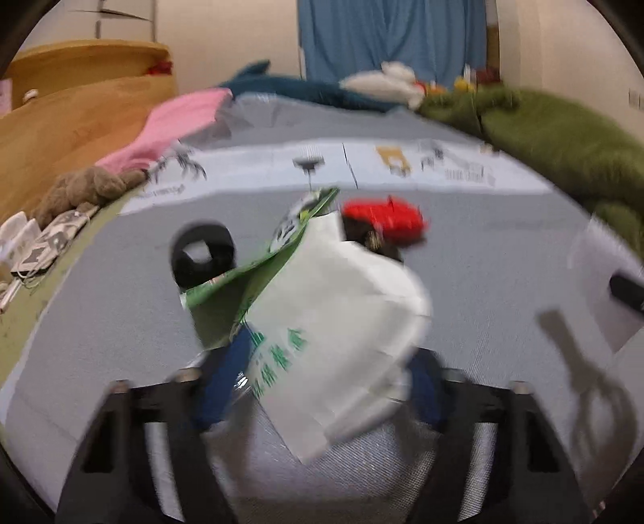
If you measured from the camera, how much farther would point 298,51 be than point 346,252?
The extra depth of point 298,51 over point 346,252 is 31.5 inches.

Depth estimate for point 264,192, please.
The image puts point 264,192 at a depth of 13.1 inches.

Am I right that point 293,306 is closer to the camera than point 171,173, or not?
Yes.

